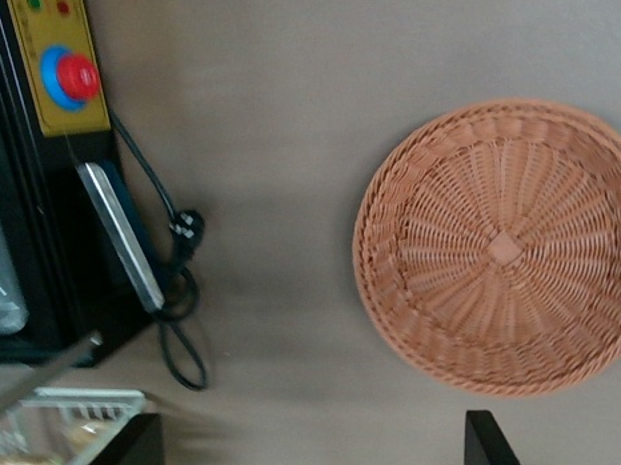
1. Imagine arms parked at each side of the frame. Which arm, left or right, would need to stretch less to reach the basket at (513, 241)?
right
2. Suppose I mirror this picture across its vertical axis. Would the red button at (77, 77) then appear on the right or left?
right
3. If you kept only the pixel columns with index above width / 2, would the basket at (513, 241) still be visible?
yes
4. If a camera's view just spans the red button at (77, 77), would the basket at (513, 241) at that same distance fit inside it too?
no
